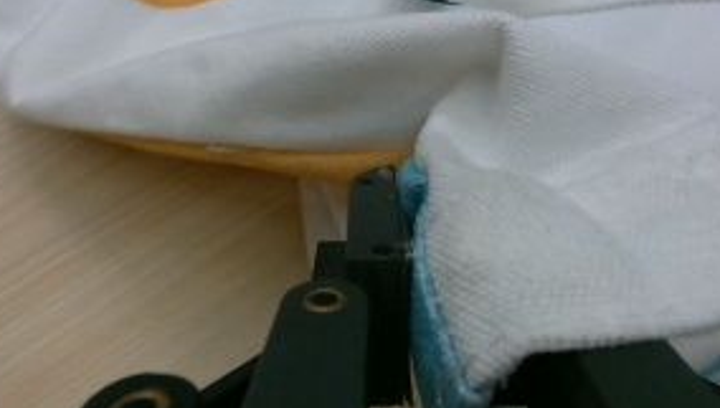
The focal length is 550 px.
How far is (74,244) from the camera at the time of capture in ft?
0.639

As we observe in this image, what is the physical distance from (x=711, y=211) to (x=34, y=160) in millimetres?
234

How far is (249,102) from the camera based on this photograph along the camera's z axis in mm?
128

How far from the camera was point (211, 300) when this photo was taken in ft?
0.576

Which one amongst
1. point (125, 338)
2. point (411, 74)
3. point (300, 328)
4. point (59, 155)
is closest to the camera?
point (300, 328)

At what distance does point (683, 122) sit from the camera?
82 mm

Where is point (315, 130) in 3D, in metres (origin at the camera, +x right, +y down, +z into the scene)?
(-0.010, -0.017, 0.127)

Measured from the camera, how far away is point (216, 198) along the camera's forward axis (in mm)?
200

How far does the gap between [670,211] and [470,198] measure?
2.7 cm

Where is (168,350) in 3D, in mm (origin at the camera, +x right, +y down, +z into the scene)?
(-56, 43, 167)

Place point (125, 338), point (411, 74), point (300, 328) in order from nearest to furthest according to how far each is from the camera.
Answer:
point (300, 328) < point (411, 74) < point (125, 338)

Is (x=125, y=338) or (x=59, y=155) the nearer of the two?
(x=125, y=338)

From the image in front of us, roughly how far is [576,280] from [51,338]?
6.47 inches

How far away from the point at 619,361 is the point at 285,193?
149 millimetres

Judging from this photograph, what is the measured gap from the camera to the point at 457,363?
0.069 metres

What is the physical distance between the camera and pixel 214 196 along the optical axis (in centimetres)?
20.0

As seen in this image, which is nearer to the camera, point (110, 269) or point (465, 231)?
point (465, 231)

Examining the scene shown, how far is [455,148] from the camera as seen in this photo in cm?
9.1

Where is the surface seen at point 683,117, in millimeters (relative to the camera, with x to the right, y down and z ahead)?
(50, -13, 82)

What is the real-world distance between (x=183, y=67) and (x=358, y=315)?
0.309ft

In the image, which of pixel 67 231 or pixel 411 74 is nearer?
pixel 411 74

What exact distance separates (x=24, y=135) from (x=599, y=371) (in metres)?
0.245

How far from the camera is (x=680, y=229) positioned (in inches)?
2.83
